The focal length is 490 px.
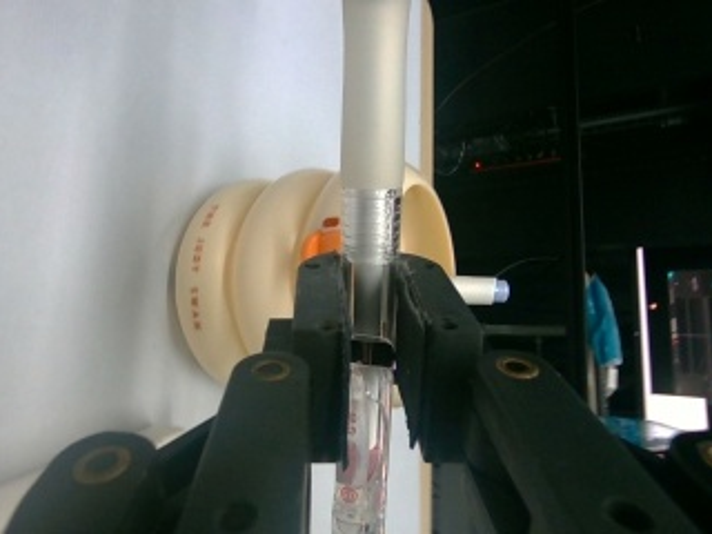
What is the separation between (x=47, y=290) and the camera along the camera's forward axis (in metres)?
0.156

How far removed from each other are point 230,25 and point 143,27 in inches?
2.40

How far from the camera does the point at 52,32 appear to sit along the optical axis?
0.531 feet

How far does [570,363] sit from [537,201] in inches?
30.73

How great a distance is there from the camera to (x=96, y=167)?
0.175 meters

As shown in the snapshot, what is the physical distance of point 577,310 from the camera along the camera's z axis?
1069 mm

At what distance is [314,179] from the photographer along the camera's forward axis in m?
0.194

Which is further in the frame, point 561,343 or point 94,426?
point 561,343

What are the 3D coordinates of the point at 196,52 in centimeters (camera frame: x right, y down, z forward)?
(-7.6, -10.2, 22.4)

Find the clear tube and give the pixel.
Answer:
(372,167)

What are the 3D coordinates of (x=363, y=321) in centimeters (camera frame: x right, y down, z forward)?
(0.1, 1.0, 8.9)

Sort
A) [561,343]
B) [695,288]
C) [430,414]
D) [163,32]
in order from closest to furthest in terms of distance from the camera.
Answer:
[430,414], [163,32], [561,343], [695,288]

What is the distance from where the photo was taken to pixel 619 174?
5.728 feet

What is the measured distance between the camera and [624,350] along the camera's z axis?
4.828 feet

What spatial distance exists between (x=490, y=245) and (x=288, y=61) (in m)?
1.492

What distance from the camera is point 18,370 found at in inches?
5.76

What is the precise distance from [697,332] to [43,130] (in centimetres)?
166.6

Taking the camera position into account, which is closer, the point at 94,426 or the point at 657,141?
the point at 94,426
